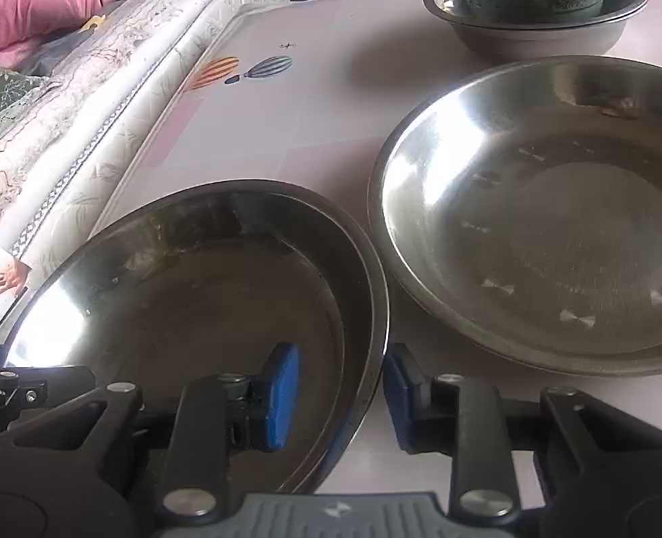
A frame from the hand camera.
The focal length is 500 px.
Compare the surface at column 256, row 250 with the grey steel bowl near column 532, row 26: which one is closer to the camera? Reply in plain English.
Out of the surface at column 256, row 250 and the grey steel bowl near column 532, row 26, closest to the camera is the surface at column 256, row 250.

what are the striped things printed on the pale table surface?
hot air balloons

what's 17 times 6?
it's 102

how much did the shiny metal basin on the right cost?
can't tell from the photo

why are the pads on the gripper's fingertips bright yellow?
they're actually blue, not yellow.

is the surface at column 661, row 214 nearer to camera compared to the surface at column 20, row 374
No.

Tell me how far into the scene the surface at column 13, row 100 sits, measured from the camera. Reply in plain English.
Relative to the camera, the surface at column 13, row 100 sits at a depth of 43.1 centimeters.

